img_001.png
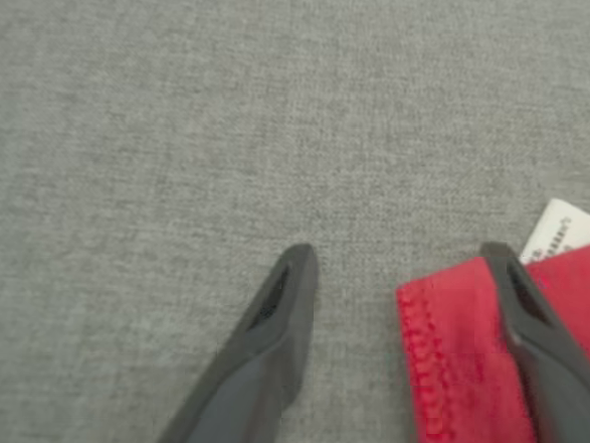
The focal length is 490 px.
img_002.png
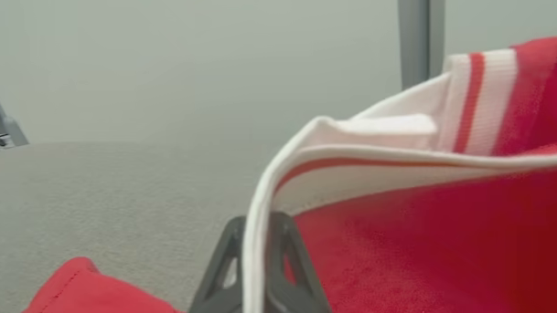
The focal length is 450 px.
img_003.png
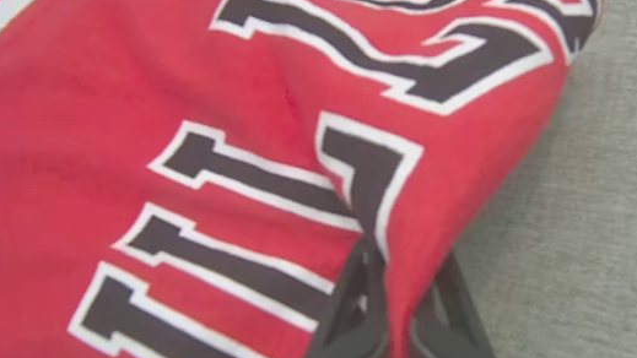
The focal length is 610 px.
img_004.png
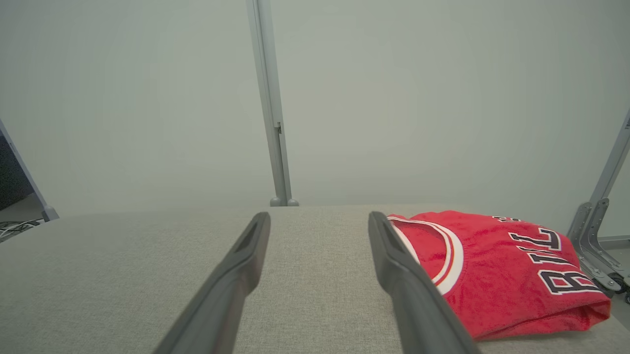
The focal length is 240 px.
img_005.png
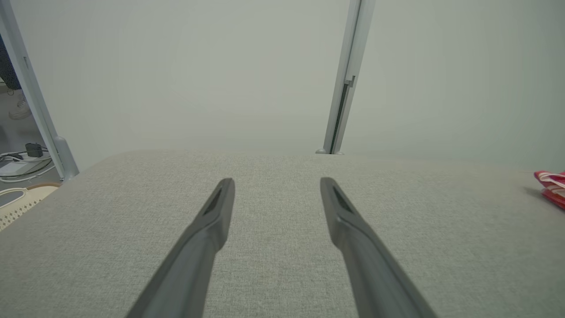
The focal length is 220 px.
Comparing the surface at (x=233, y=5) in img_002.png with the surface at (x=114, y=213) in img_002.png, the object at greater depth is the surface at (x=233, y=5) in img_002.png.
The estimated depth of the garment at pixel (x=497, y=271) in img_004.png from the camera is 0.256 metres.
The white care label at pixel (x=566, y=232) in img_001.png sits 0.104 metres from the camera.
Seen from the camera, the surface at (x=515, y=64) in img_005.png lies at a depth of 0.668 metres.
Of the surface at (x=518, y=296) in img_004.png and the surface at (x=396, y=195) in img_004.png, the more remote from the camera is the surface at (x=396, y=195) in img_004.png.
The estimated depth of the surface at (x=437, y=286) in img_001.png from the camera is 0.094 metres.
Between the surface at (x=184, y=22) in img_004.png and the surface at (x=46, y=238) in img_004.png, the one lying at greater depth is the surface at (x=184, y=22) in img_004.png.
